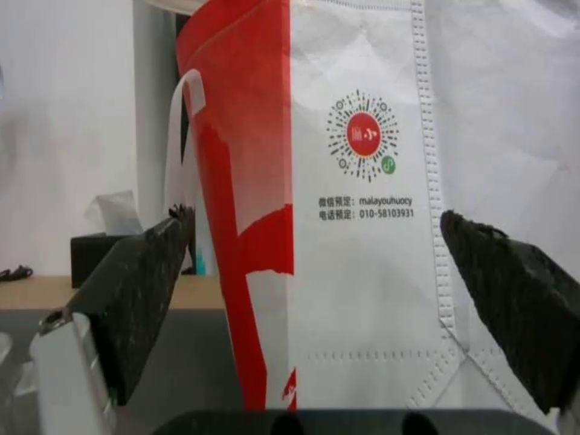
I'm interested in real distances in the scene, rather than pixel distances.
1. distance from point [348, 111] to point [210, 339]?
37.3 cm
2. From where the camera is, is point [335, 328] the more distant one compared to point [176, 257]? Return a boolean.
true
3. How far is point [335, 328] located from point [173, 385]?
26.2 cm
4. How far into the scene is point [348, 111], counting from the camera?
19.1 cm
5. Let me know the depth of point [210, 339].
46.1 cm
